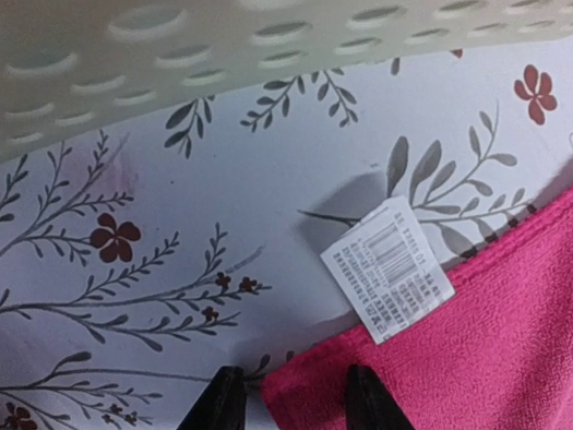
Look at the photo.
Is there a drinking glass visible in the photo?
No, there is no drinking glass visible in the photo.

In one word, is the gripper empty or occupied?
Occupied

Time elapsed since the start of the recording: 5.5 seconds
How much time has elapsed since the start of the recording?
The time elapsed since the start of the recording is 5.5 seconds.

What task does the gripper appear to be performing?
Handling a pink cloth

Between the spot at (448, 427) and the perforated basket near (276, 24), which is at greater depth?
spot at (448, 427)

